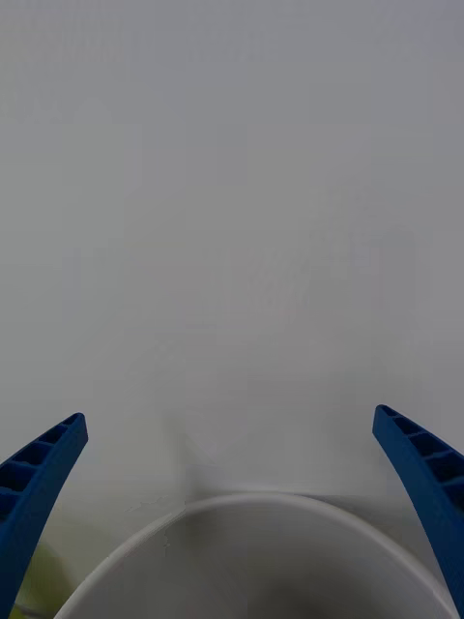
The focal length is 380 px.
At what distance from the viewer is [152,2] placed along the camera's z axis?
0.486 ft

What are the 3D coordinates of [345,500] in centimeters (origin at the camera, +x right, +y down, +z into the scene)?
(6.4, 10.6, 21.1)

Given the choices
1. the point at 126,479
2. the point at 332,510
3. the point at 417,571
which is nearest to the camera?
the point at 417,571

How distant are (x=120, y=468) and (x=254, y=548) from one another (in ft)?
0.319

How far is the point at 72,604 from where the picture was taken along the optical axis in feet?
0.634

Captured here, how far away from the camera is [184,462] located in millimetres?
228

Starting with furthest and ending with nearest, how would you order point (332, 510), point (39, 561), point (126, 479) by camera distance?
point (39, 561), point (126, 479), point (332, 510)

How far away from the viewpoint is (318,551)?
21.1cm

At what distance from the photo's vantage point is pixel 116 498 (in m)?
0.257

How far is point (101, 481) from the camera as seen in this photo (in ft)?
0.828

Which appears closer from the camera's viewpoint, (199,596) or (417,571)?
(417,571)

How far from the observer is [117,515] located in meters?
0.267

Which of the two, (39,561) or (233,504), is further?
(39,561)

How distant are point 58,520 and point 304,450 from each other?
211 millimetres

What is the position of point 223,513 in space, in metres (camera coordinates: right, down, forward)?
(-0.004, 0.118, 0.219)

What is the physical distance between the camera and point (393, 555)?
17.7 cm

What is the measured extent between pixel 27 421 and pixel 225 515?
0.141 metres

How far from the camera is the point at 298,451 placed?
0.204 metres

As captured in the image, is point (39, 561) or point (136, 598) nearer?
point (136, 598)

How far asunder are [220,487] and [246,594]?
0.080 meters

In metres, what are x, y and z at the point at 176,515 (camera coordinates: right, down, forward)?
(-0.031, 0.119, 0.218)

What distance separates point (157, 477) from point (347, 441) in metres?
0.122

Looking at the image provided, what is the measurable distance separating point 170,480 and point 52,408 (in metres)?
0.087
